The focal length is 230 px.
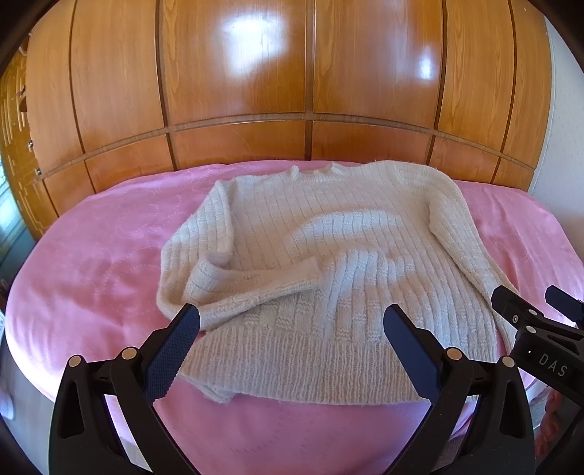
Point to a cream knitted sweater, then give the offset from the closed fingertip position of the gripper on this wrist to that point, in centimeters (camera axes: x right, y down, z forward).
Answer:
[328, 249], offset (4.7, -3.0, 17.1)

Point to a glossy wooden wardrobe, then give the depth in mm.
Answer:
(292, 91), 453 mm

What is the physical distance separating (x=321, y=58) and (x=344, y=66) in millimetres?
57

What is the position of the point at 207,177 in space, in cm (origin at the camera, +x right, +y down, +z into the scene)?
(-19.5, -15.3, 47.6)

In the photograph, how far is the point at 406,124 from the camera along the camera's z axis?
0.512 m

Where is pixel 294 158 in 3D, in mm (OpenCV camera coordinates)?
(2, -229, 573)

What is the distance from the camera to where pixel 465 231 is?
0.316 m

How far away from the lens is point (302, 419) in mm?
146

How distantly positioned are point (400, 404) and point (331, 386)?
6.8 cm

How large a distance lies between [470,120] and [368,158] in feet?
1.311

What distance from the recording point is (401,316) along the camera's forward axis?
0.300 ft

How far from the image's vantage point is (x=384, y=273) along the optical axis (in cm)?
26.0

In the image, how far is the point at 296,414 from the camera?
0.490ft

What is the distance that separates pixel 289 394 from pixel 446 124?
2.463ft

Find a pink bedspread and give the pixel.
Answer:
[91, 263]

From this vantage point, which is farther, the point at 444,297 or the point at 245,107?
the point at 245,107

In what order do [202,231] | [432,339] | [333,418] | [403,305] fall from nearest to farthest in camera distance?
[432,339] < [333,418] < [403,305] < [202,231]

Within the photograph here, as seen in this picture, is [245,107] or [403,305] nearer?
[403,305]

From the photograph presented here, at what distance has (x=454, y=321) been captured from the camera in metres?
0.208

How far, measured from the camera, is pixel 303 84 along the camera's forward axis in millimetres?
444
